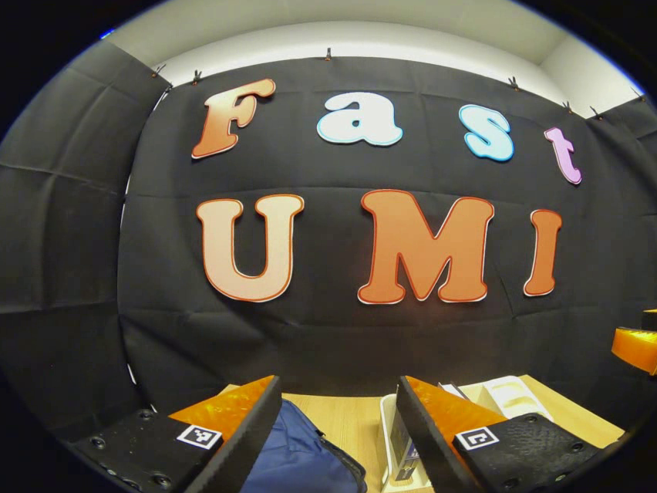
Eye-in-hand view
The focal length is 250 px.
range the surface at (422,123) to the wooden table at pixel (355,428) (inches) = 42.1
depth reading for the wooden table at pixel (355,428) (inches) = 19.9
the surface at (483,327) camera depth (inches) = 24.0
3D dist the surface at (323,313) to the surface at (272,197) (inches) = 15.3
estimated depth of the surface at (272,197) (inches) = 26.3
